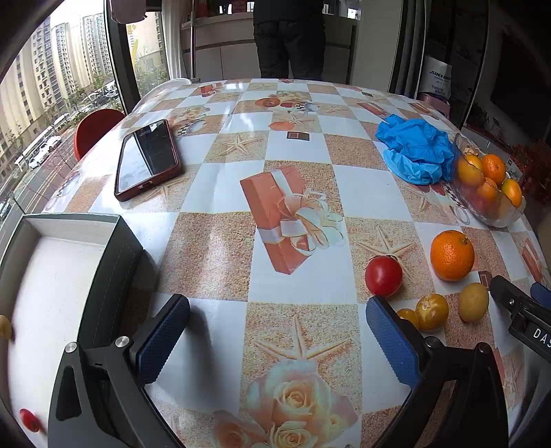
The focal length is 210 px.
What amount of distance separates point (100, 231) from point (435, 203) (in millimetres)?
294

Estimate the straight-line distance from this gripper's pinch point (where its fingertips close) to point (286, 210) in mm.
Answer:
59

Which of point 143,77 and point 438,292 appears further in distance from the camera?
point 143,77

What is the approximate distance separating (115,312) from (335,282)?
136 millimetres

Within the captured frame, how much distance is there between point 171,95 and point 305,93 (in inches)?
11.72

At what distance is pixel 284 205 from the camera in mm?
156

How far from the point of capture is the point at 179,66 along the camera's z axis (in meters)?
0.992

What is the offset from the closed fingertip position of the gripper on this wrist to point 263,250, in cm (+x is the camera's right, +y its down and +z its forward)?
(-0.9, -2.6, 0.3)

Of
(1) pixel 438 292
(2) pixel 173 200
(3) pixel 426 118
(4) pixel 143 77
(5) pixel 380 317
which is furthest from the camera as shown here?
(4) pixel 143 77

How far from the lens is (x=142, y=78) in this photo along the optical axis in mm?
2400

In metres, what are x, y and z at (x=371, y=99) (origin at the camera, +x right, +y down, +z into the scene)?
(0.197, -0.287, 0.349)

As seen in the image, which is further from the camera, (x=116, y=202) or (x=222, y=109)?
(x=222, y=109)

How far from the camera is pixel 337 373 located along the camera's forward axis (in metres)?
0.090

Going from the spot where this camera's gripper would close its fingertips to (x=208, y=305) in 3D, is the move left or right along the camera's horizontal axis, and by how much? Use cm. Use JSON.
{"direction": "left", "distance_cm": 3.9}

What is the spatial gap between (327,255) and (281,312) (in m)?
0.047

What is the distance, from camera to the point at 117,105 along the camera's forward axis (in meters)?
0.800

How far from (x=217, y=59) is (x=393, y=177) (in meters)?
1.499

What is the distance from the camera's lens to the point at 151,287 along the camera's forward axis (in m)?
0.116

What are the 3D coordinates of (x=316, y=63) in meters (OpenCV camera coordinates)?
(0.190, -0.852, 0.785)

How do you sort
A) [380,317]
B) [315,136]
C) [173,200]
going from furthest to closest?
1. [315,136]
2. [173,200]
3. [380,317]

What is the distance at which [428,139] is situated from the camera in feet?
0.577

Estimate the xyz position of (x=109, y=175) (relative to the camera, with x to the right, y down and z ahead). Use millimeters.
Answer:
(-203, -72, 189)

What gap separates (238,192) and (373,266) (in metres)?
0.114

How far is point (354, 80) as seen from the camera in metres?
1.059

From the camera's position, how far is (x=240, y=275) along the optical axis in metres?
0.123

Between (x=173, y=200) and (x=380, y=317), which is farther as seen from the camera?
(x=173, y=200)

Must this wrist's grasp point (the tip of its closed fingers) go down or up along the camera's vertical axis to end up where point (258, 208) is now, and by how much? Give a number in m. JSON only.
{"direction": "up", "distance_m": 0.055}
